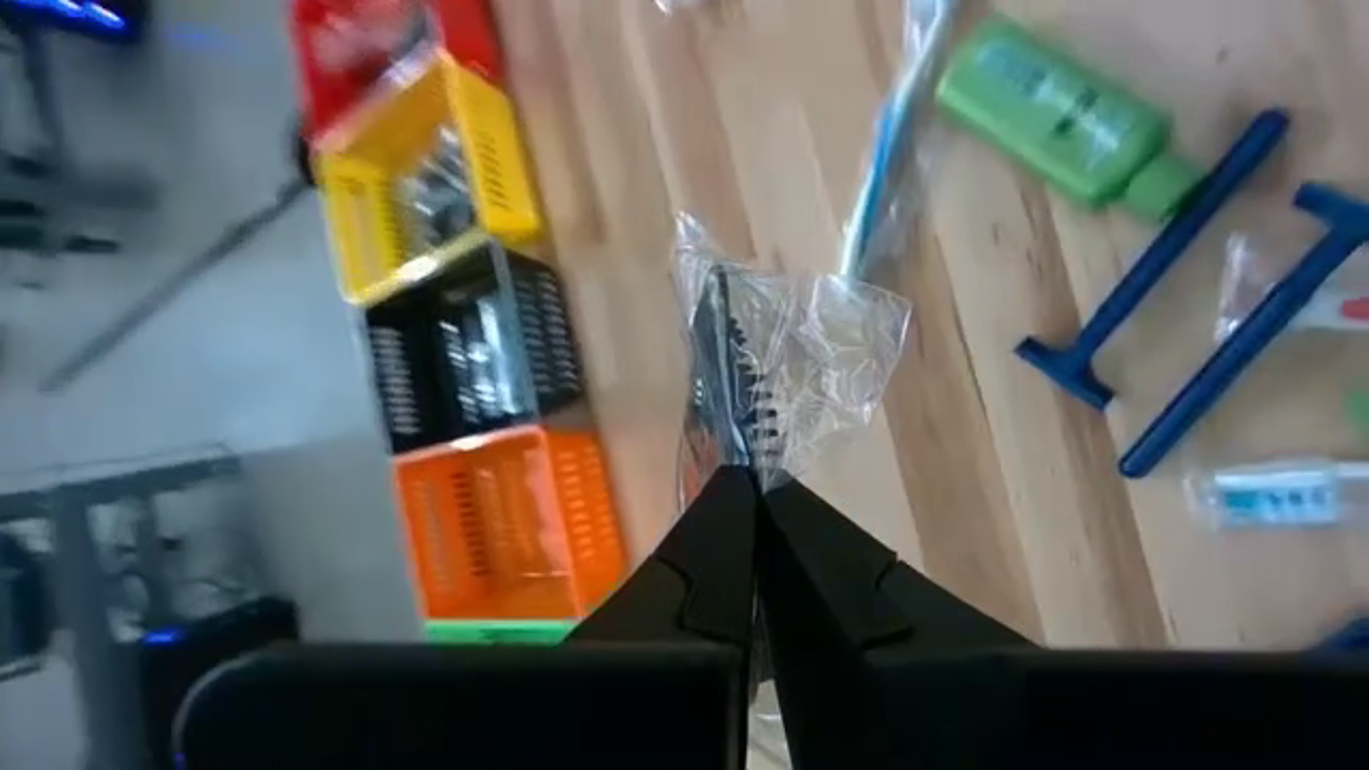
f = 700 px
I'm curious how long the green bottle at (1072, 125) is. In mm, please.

100 mm

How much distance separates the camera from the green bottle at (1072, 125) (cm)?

25.0 cm

